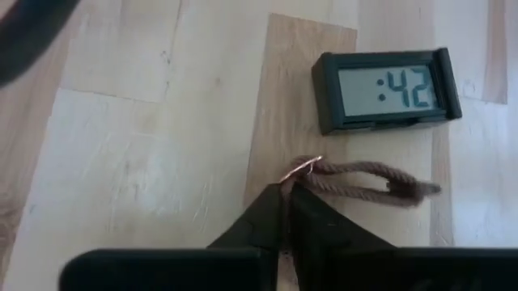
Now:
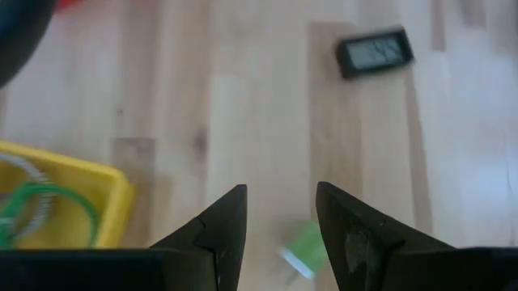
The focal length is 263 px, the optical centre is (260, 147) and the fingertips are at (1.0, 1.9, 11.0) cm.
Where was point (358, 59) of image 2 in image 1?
[352, 96]
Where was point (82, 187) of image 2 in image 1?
out of view
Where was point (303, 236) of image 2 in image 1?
out of view
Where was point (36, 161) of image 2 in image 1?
out of view
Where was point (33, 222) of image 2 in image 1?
out of view
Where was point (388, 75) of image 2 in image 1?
[406, 135]
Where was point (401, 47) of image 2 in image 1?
[439, 87]
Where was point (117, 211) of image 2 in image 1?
out of view
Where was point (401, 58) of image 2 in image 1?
[434, 107]
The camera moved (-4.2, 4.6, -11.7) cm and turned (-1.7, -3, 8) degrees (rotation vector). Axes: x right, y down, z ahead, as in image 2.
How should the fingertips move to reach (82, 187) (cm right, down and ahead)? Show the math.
Match in image 1: out of view, so can't triangulate
Estimated depth ≈ 21.1 cm
Right of the camera ≈ -14.5 cm
Down from the camera ≈ 3.3 cm
From the fingertips = (right, down, depth) - fingertips = (-14.5, 3.3, 21.1) - (1.0, 1.9, 11.0) = (-15.5, 1.4, 10.1) cm
Is that point where the fingertips would close? no
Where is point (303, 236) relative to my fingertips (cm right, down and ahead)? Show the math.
Match in image 1: out of view, so can't triangulate
Estimated depth ≈ 19.5 cm
Right of the camera = (x - centre x) × depth / focal length = (303 - 260) × 19.5 / 263 = 3.2 cm
Down from the camera = (y - centre y) × depth / focal length = (236 - 147) × 19.5 / 263 = 6.6 cm
From the fingertips = (right, down, depth) - fingertips = (3.2, 6.6, 19.5) - (1.0, 1.9, 11.0) = (2.2, 4.7, 8.5) cm
Is that point where the fingertips would close? no
